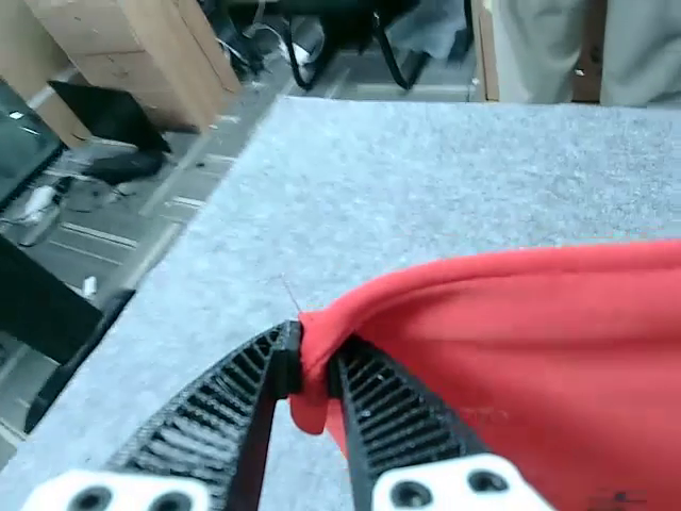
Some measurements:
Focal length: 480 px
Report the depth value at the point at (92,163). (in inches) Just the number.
80.8
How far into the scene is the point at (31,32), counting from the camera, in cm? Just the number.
197.1
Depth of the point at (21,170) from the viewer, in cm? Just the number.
209.8
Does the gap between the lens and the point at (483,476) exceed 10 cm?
No
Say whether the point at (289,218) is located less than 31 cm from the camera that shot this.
No
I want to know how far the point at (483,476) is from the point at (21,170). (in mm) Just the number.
2458
